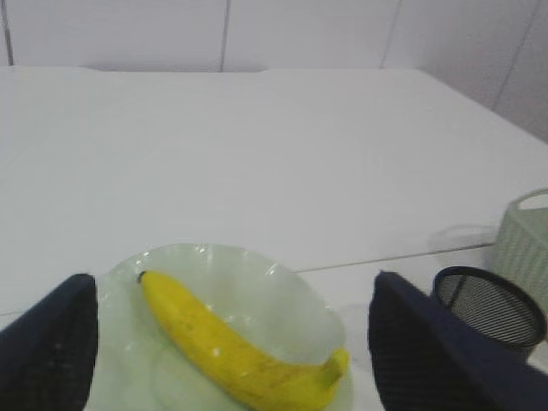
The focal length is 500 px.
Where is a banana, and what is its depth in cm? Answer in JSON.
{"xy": [281, 391], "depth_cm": 36.9}
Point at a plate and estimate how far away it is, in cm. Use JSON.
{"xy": [149, 392], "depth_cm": 39.7}
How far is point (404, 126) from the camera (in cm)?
92.3
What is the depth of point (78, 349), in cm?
10.6
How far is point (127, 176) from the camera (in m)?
0.659
